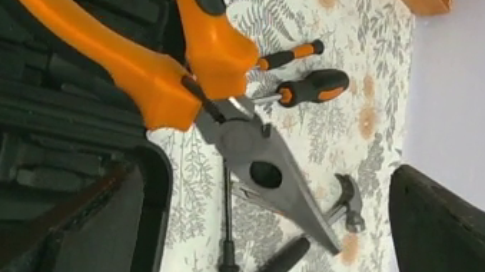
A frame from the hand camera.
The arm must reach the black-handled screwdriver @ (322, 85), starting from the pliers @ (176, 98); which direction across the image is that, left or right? Right
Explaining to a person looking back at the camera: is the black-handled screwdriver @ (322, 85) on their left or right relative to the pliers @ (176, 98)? Left
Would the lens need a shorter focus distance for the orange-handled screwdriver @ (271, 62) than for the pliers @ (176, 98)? No
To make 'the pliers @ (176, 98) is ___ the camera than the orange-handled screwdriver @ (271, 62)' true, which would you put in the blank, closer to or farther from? Closer to
